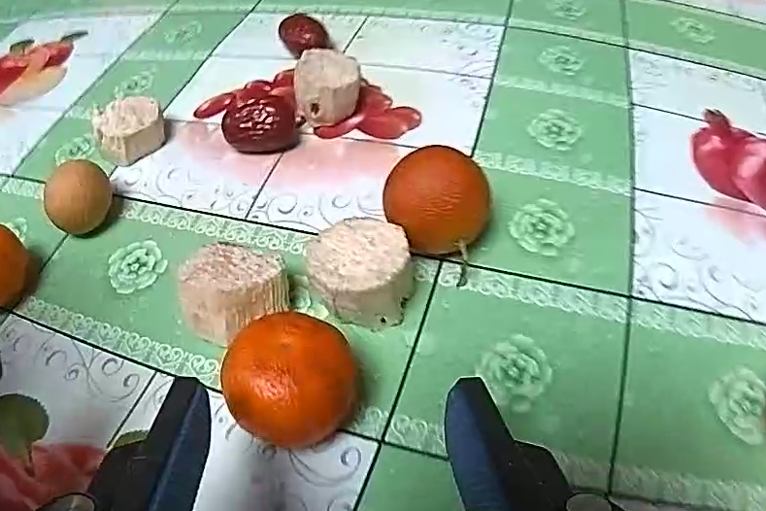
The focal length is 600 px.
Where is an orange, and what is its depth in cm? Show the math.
Position in the image: (288, 374)
Endpoints: (289, 311), (289, 448)
Apparent size = 448 - 311 = 137 px
Real size ≈ 3.2 cm
Distance = focal length · real size / apparent size = 600 · 3.2 / 137 = 14.0 cm
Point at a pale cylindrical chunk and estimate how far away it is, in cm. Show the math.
Position in the image: (325, 76)
Endpoints: (294, 87), (359, 87)
Apparent size = 359 - 294 = 65 px
Real size ≈ 2.4 cm
Distance = focal length · real size / apparent size = 600 · 2.4 / 65 = 22.2 cm
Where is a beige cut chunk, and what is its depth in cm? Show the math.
Position in the image: (228, 287)
Endpoints: (182, 314), (278, 259)
Apparent size = √((278 - 182)² + (314 - 259)²) = 111 px
Real size ≈ 3.2 cm
Distance = focal length · real size / apparent size = 600 · 3.2 / 111 = 17.3 cm
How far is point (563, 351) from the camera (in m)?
0.152
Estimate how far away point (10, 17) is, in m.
0.391
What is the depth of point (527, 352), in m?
0.153
